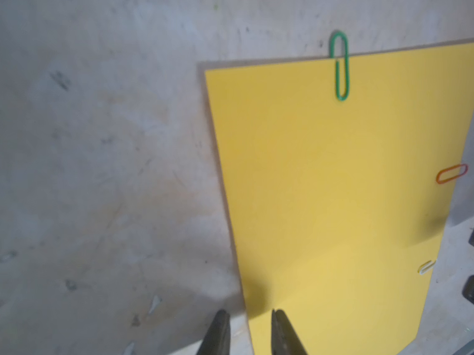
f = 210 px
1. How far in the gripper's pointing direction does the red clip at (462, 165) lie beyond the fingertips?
59mm
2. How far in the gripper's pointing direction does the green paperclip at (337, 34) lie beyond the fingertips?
27mm
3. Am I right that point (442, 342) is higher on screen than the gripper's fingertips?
no
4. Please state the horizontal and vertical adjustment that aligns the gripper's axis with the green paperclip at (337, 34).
right: 32mm / up: 103mm
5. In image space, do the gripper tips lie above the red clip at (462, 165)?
no
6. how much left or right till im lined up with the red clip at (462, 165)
right: 132mm
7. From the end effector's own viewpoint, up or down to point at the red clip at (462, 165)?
up
